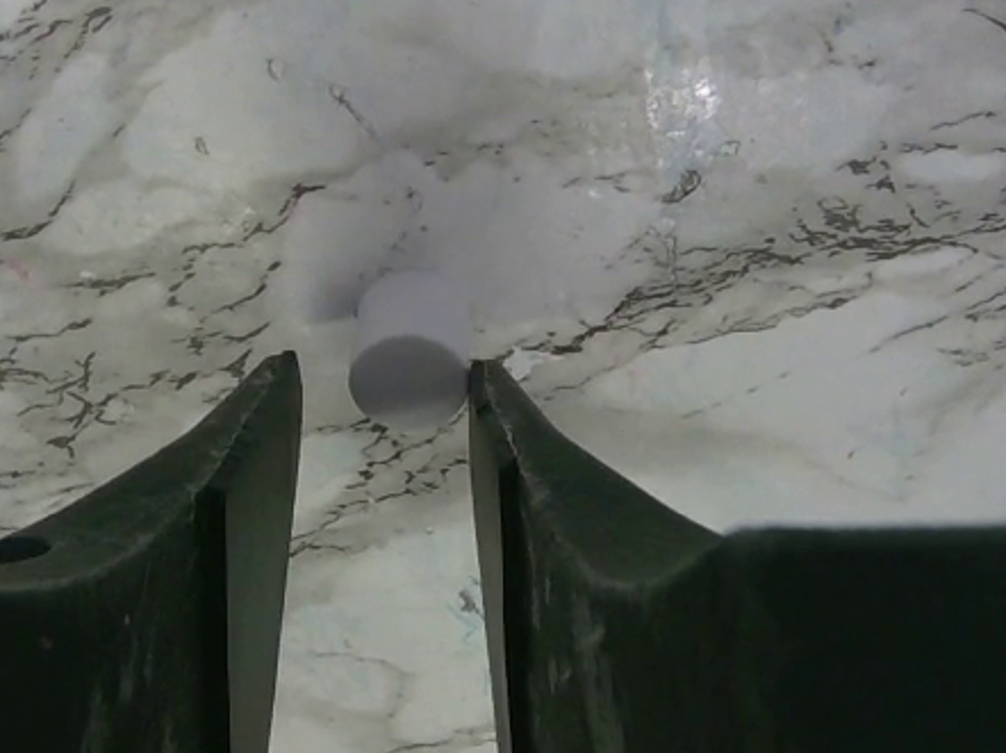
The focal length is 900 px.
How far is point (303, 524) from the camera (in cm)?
18.9
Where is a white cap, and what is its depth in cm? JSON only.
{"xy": [415, 317], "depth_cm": 14.6}
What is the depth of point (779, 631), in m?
0.03
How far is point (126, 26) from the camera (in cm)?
13.8
